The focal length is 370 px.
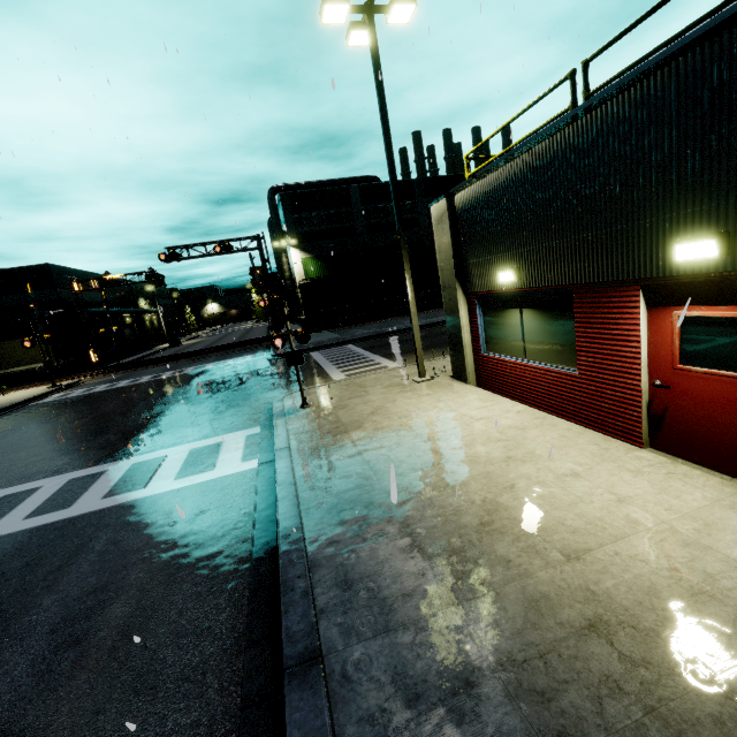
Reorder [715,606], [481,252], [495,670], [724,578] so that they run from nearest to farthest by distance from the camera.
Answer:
[495,670] < [715,606] < [724,578] < [481,252]

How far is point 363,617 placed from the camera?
11.3 ft

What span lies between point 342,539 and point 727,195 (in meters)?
5.85

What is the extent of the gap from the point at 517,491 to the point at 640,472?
5.36 feet

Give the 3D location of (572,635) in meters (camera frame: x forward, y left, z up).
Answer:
(2.96, -1.64, -2.14)

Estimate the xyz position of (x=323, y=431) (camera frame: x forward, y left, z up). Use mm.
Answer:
(8516, 1051, -1450)

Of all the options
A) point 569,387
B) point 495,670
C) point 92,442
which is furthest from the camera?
point 92,442

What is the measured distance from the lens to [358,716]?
8.70 feet

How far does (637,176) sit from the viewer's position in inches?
191

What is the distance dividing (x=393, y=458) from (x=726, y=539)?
4.24 meters

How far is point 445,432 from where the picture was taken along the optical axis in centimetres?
727

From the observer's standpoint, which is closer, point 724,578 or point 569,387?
point 724,578

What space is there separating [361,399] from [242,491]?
448 cm

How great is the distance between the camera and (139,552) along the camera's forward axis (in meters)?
5.55

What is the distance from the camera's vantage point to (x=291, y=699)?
282cm

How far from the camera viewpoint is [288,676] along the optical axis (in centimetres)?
300

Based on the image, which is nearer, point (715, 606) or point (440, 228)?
point (715, 606)

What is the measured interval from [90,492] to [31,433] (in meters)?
10.0

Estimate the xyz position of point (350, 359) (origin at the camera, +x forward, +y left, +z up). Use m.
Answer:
(18.77, 0.91, 0.44)

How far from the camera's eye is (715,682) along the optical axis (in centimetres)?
248

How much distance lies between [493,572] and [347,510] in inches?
85.4

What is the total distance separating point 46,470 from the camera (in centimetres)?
1001

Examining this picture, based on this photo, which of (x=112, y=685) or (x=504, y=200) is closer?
(x=112, y=685)
